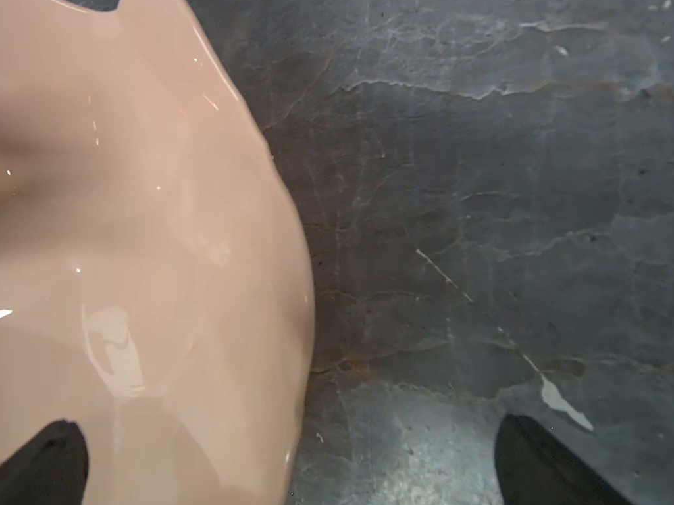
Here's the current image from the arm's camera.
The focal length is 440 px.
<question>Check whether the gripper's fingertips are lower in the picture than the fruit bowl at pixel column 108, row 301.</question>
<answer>yes</answer>
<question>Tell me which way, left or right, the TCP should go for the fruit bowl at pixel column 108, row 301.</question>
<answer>left</answer>
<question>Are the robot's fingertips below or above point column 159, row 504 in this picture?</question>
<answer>above</answer>
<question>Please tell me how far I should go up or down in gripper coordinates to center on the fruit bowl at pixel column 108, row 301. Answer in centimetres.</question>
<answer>down by 5.4 centimetres</answer>
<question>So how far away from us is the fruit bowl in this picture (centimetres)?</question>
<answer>about 21.3 centimetres</answer>
